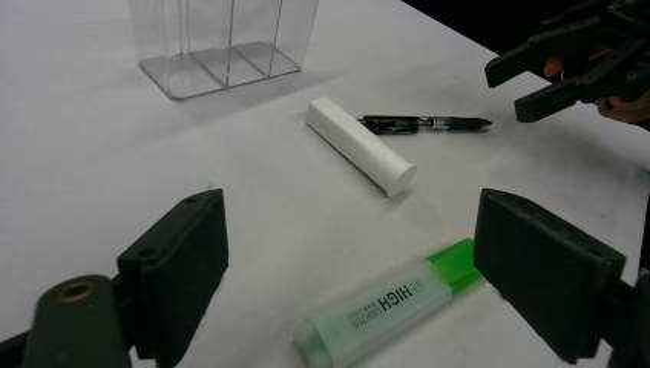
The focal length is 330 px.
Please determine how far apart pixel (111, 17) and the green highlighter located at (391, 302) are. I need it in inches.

13

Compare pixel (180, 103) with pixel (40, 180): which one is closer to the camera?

pixel (40, 180)

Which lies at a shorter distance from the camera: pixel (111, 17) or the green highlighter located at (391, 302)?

green highlighter located at (391, 302)

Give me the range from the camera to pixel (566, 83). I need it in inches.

10

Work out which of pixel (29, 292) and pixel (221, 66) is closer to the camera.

pixel (29, 292)

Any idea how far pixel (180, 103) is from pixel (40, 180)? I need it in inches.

4

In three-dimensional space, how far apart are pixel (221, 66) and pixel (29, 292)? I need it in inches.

7

